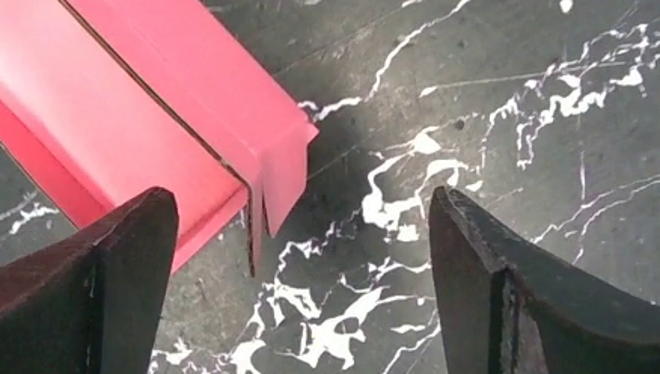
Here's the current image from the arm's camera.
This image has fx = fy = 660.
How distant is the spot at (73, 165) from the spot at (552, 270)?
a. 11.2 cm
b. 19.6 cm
b.
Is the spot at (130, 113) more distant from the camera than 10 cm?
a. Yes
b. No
a.
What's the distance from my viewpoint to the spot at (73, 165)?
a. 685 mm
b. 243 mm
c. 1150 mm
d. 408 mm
b.
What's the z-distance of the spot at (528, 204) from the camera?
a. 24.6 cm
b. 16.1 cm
a.
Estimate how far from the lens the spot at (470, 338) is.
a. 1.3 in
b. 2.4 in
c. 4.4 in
c.
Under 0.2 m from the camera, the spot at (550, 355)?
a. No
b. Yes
b.
